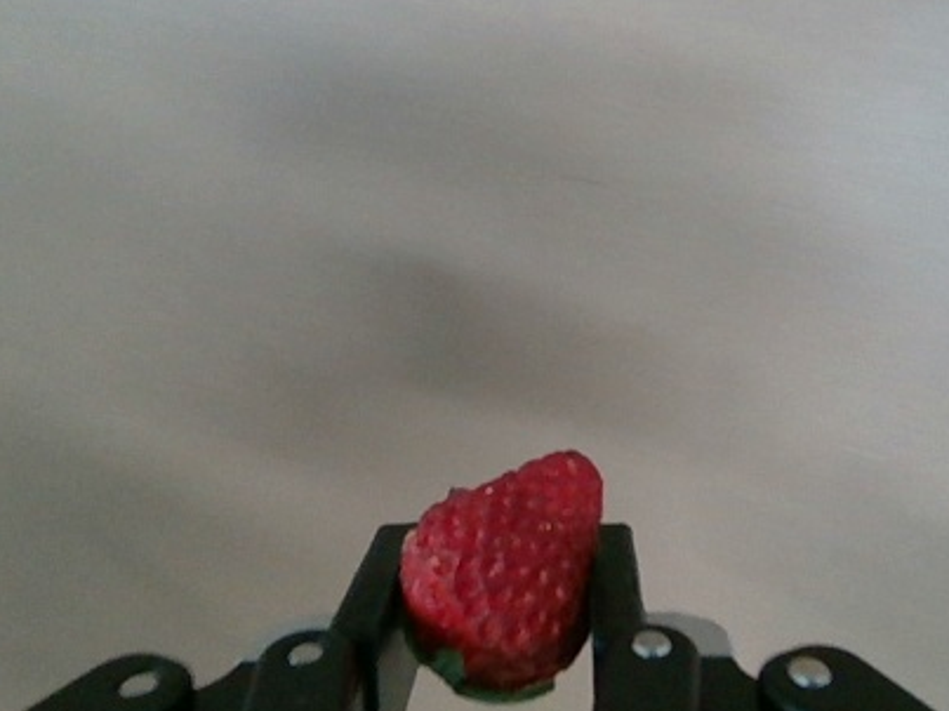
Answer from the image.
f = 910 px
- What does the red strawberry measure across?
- 2.9 cm.
